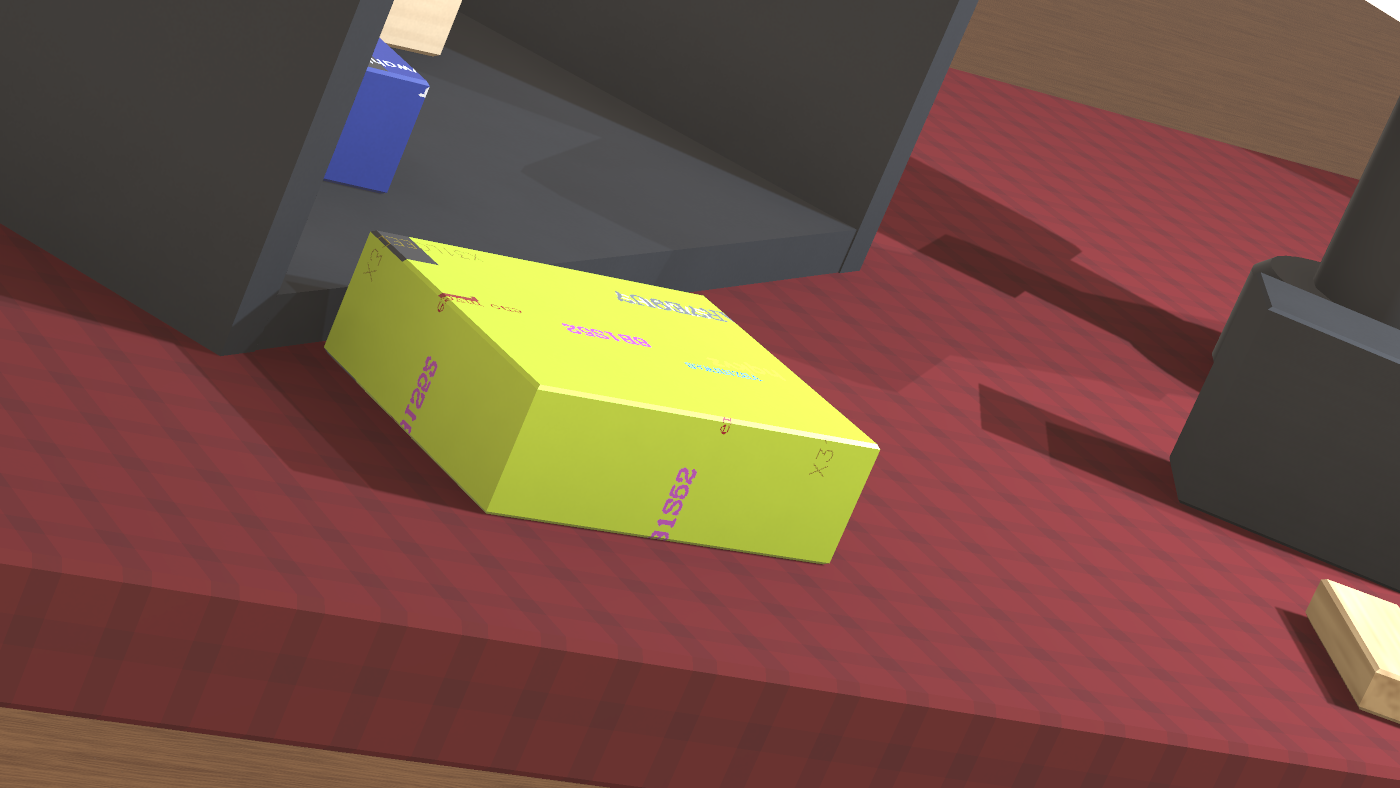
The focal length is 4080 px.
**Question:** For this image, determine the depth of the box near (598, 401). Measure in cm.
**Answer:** 80.7 cm.

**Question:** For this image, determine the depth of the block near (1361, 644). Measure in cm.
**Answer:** 92.9 cm.

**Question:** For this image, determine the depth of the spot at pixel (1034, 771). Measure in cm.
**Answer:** 83.4 cm.

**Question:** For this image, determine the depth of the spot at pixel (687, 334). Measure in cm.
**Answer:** 87.3 cm.

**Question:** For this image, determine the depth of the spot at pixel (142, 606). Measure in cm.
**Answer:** 71.1 cm.

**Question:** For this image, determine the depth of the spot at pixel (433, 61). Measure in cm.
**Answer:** 107.6 cm.

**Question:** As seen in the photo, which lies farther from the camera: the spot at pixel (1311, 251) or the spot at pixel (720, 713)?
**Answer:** The spot at pixel (1311, 251).

